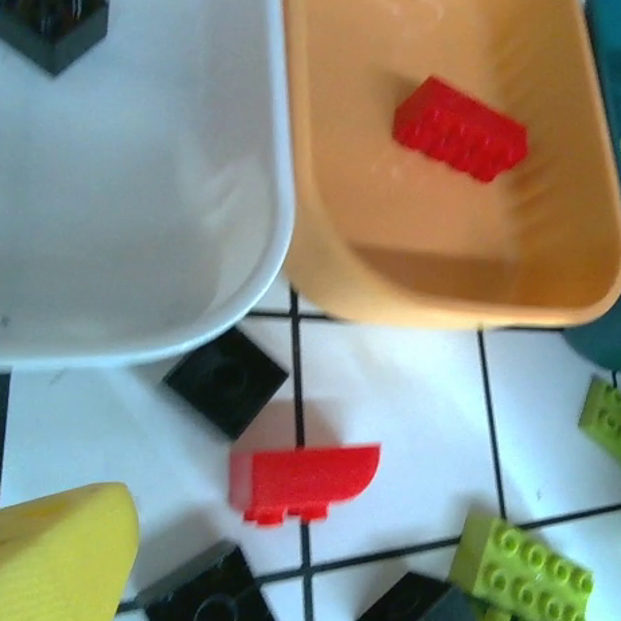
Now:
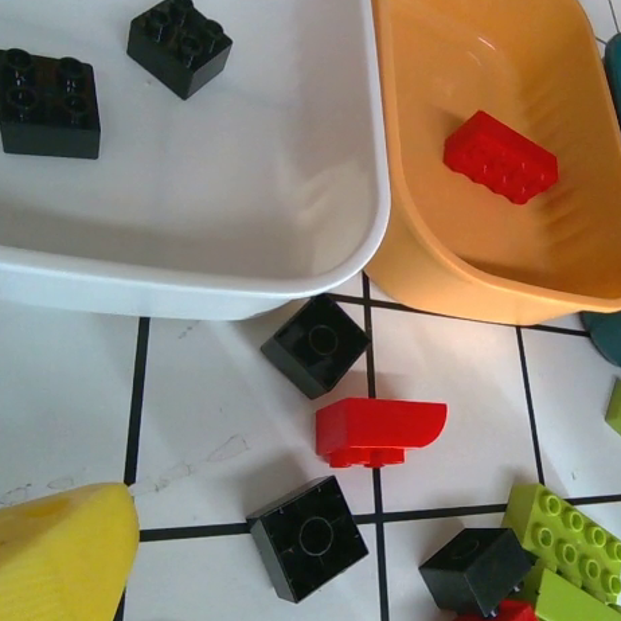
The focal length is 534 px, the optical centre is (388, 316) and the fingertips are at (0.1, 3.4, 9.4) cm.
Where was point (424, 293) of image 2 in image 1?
[360, 307]
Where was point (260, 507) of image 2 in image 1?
[152, 583]
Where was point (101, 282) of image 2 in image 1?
out of view
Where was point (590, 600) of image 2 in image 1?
out of view
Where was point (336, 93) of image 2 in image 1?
[240, 65]
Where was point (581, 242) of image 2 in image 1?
[553, 229]
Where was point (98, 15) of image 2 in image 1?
out of view
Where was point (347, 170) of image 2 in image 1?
[251, 166]
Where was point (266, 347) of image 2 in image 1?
[164, 384]
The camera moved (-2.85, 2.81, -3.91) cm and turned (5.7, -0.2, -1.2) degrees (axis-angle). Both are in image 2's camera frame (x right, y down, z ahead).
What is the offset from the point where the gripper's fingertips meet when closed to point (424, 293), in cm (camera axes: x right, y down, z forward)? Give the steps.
Match in image 1: (360, 307)
Lens distortion: small
Without the rotation = (360, 307) rotated by (-5.7, 0.2, 1.2) degrees = (361, 360)
Shift in y = 360 - 293 = 67 px
Pixels from centre = 360 - 316 = 44 px
Depth = (focal length * move down - pixels from centre * move ahead) / shift = (534 * 2.81 - 44 * (-3.91)) / 67 = (1500.54 - (-172.04)) / 67 = 1672.58 / 67 = 25.0 cm
Right of the camera = (x - centre x) * depth / focal length = (424 - 388) * 25.0 / 534 = 1.7 cm
Down from the camera = (y - centre y) * depth / focal length = (293 - 316) * 25.0 / 534 = -1.1 cm
Offset = (right, down, depth) - fingertips = (1.7, -1.1, 25.0) - (0.1, 3.4, 9.4) = (1.6, -4.5, 15.6) cm
Between the fingers? no
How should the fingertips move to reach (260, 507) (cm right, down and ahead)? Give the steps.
Match in image 1: (152, 583)
Lens distortion: small
Without the rotation = (152, 583) rotated by (-5.7, 0.2, 1.2) degrees = (134, 647)
Shift in y = 647 - 507 = 140 px
Pixels from centre = 647 - 316 = 331 px
Depth = (focal length * move down - pixels from centre * move ahead) / shift = (534 * 2.81 - 331 * (-3.91)) / 140 = (1500.54 - (-1294.21)) / 140 = 2794.75 / 140 = 20.0 cm
Right of the camera = (x - centre x) * depth / focal length = (260 - 388) * 20.0 / 534 = -4.8 cm
Down from the camera = (y - centre y) * depth / focal length = (507 - 316) * 20.0 / 534 = 7.2 cm
Offset = (right, down, depth) - fingertips = (-4.8, 7.2, 20.0) - (0.1, 3.4, 9.4) = (-4.9, 3.8, 10.6) cm
Between the fingers? no
